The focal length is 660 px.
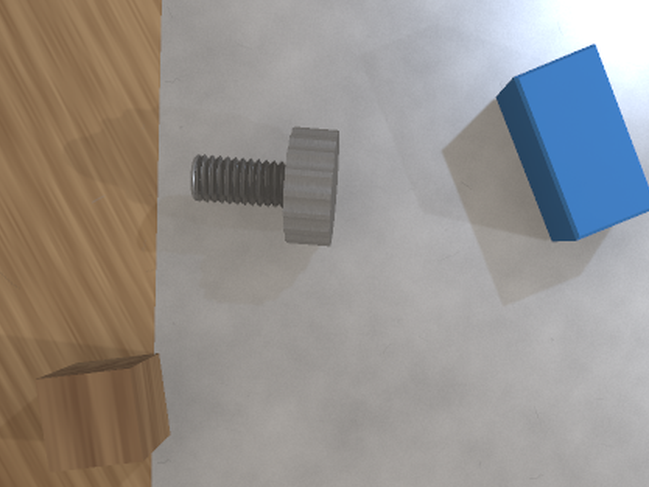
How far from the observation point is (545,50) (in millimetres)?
297

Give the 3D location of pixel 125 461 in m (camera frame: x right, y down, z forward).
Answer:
(-0.081, 0.089, 0.267)

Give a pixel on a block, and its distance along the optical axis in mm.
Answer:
[103,413], 268 mm

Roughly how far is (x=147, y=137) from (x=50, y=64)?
5.3 cm

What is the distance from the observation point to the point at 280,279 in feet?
0.99

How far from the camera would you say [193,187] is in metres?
0.27

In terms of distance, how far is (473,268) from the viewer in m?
0.30

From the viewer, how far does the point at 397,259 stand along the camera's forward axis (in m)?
0.30

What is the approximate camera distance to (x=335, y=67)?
30.2 cm

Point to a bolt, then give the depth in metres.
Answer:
[268, 182], 0.272 metres

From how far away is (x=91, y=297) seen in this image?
30.8 cm

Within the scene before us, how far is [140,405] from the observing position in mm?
274

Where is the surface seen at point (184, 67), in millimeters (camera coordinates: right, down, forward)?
(-62, -78, 306)

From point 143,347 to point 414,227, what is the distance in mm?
136
